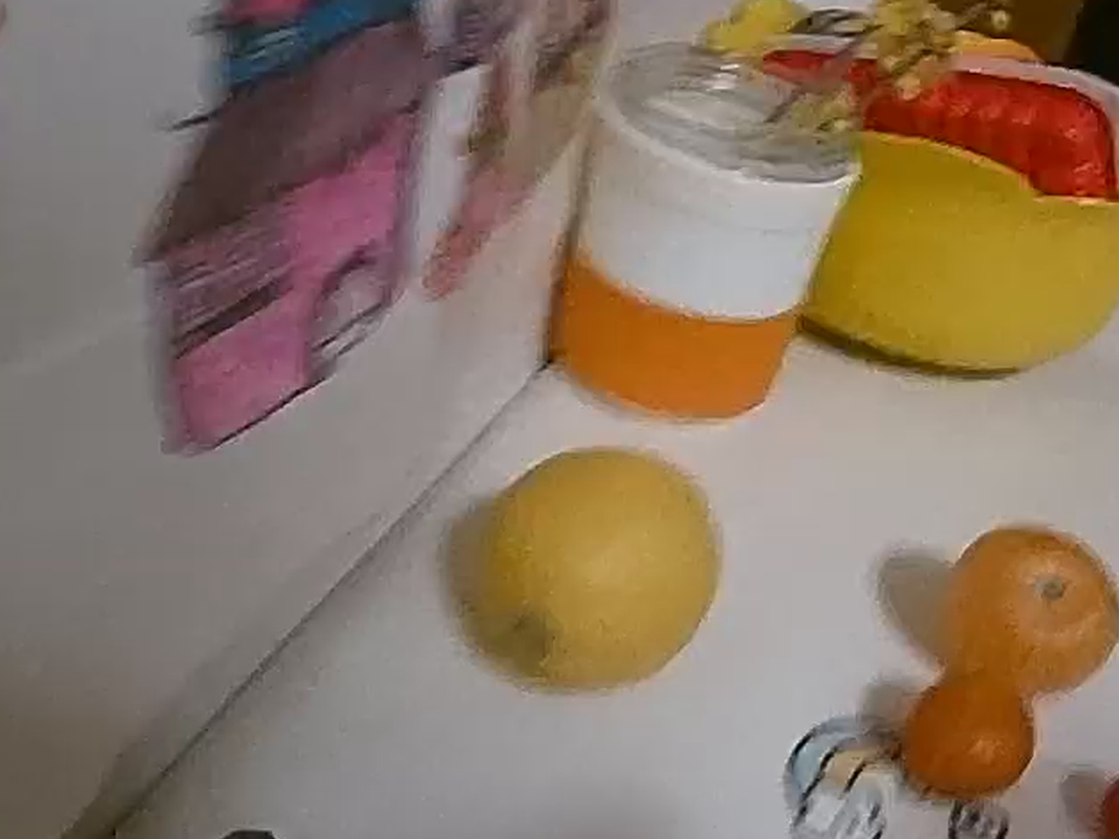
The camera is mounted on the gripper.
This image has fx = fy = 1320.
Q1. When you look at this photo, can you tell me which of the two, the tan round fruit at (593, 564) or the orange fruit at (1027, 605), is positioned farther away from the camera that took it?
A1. the orange fruit

